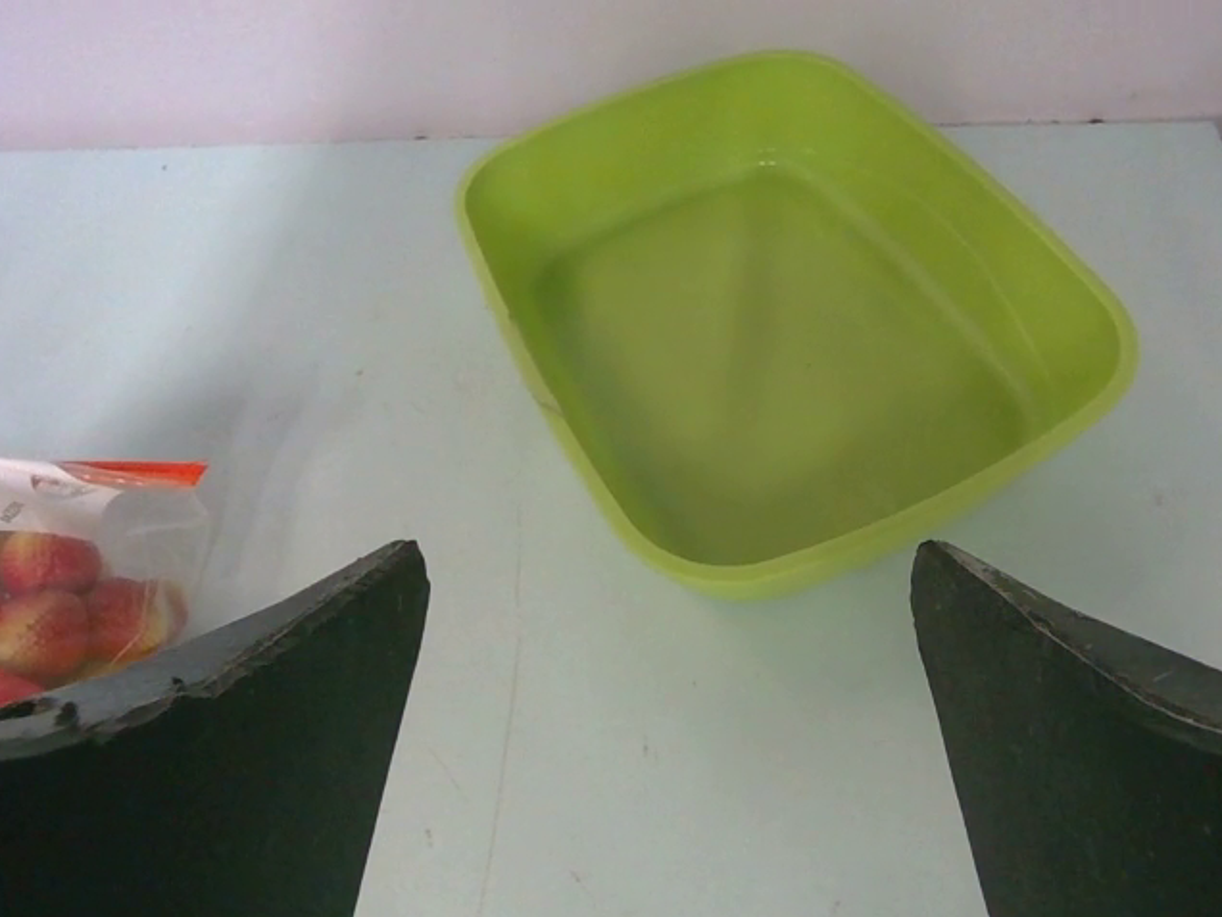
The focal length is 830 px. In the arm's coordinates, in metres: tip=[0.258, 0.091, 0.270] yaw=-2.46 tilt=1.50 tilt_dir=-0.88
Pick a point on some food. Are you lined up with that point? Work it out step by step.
Food: pixel (33, 635)
Going straight down, the gripper lands at: (753, 845)
Gap right in the image ≈ -0.276 m
Gap up in the image ≈ 0.062 m
Image right, in the arm's axes = (cos(yaw), sin(yaw)) = (cos(-2.46), sin(-2.46)) = (-0.777, -0.630)
Image up, in the arm's axes = (-sin(yaw), cos(yaw)) = (0.630, -0.777)
Move = gap right * image right + gap up * image up = -0.276 * (-0.777, -0.630) + 0.062 * (0.630, -0.777) = (0.254, 0.126) m
New position = tip + move = (0.258, 0.091) + (0.254, 0.126) = (0.512, 0.217) m
Distance to move = sqrt(0.254^2 + 0.126^2) = 0.284 m
Lined up (within 0.02 m)? 0.284 >= 0.02, so no
